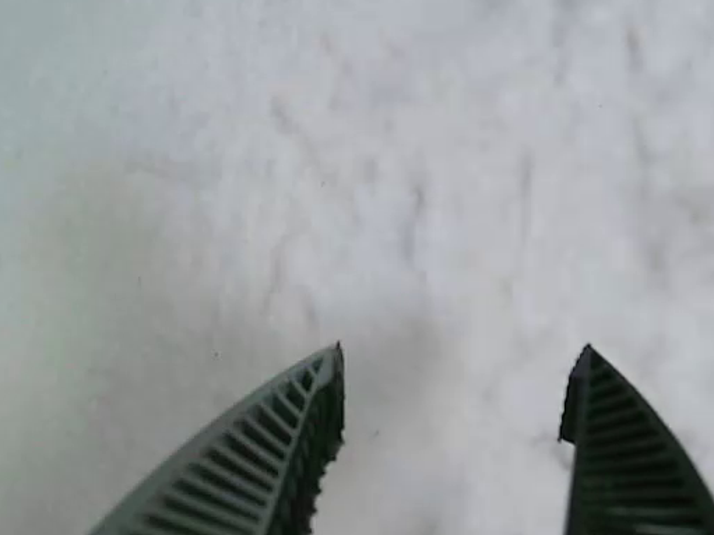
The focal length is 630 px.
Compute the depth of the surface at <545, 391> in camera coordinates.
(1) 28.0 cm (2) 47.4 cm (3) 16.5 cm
3
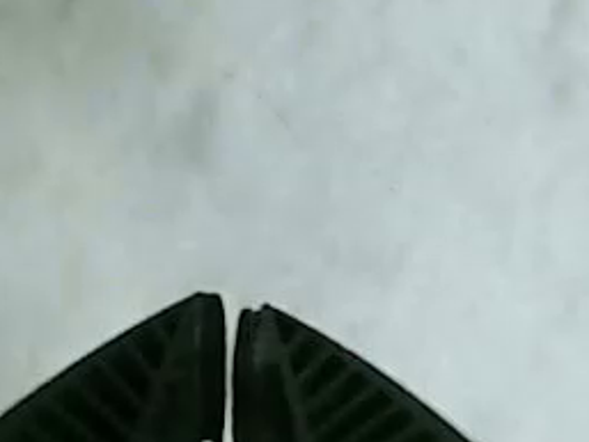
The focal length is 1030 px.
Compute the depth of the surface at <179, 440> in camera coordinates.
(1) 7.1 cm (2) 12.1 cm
2
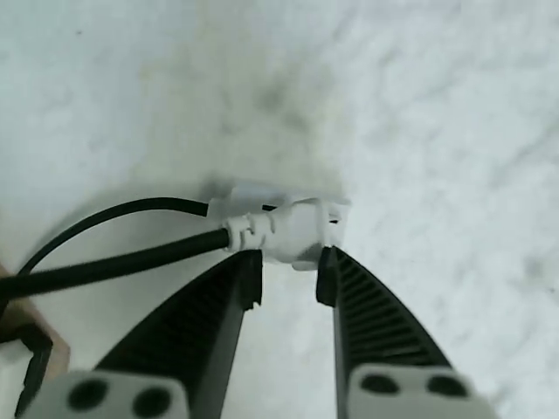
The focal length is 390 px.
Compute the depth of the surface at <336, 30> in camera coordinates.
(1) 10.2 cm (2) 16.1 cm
2
